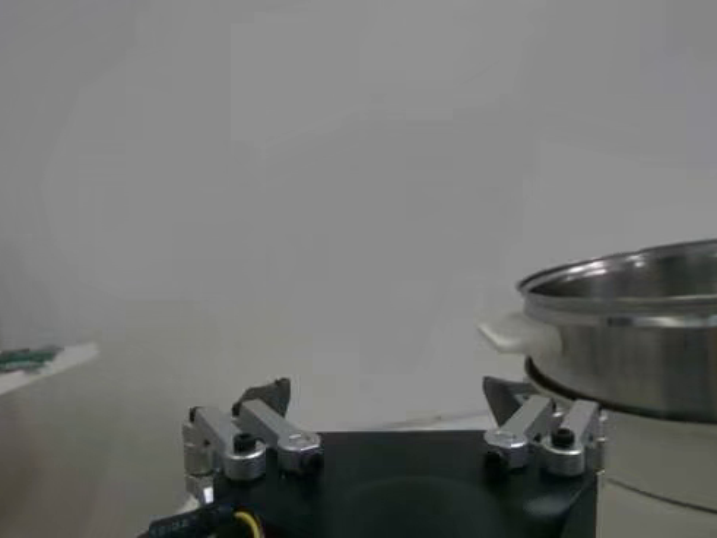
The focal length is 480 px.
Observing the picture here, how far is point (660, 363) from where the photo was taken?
0.272 meters

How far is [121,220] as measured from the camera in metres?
0.714

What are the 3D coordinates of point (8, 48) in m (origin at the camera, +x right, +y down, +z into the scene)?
(-0.513, -0.321, 0.703)

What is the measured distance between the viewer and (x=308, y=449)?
159 millimetres

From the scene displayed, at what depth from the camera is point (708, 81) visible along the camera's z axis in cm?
64.8

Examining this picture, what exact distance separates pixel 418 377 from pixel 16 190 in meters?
0.665

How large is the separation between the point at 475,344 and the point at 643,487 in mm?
408

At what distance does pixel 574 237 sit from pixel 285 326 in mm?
440

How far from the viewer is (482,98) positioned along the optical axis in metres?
0.669

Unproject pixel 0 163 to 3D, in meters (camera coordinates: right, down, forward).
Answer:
(-0.536, -0.158, 0.719)

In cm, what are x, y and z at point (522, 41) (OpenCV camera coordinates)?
(22.5, -31.2, 65.7)

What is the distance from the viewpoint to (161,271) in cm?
71.8

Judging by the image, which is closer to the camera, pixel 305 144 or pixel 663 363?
pixel 663 363

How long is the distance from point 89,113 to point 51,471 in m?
0.560

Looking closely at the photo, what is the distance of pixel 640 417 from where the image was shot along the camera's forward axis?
285mm

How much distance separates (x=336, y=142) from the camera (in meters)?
0.686

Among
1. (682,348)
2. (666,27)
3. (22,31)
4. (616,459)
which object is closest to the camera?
(682,348)

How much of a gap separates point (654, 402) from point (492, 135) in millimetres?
476

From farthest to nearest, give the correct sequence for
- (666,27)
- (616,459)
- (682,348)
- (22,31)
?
1. (22,31)
2. (666,27)
3. (616,459)
4. (682,348)

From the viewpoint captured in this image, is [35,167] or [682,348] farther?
[35,167]

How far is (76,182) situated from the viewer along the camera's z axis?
2.339 feet

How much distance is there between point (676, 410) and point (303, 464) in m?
0.232

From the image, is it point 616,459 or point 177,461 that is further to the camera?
point 177,461
